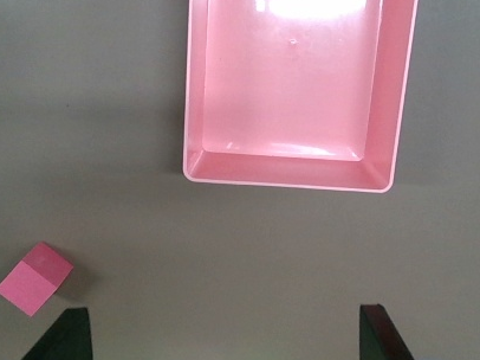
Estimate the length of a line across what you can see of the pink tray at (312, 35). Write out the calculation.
True size ≈ 24.3 cm
Opposite edges: (189, 26), (411, 43)
Apparent size = sqrt((411 - 189)^2 + (43 - 26)^2) = 223 px
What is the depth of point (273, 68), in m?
0.591
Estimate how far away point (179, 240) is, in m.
0.652
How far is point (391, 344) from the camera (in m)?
0.122
